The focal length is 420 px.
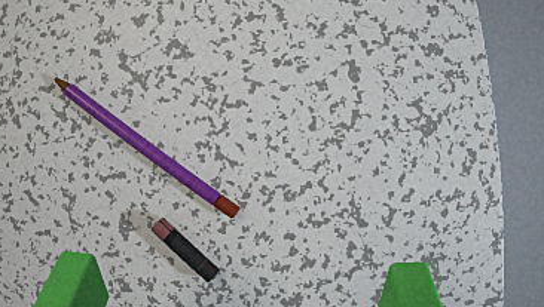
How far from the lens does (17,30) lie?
0.719ft

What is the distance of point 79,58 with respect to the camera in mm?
222

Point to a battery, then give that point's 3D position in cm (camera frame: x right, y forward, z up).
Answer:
[185, 249], at (-4.8, 22.2, -5.3)

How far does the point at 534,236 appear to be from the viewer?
1197 mm

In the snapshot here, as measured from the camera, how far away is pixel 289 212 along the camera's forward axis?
232 millimetres

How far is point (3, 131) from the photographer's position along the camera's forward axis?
22.4 centimetres

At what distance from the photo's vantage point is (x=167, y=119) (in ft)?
0.743

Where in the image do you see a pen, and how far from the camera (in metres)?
[147, 149], 0.220 metres

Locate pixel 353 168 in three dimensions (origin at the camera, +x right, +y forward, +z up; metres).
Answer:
(0.045, 0.231, -0.008)

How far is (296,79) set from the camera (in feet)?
0.743

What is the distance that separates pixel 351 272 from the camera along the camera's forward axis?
0.775 ft
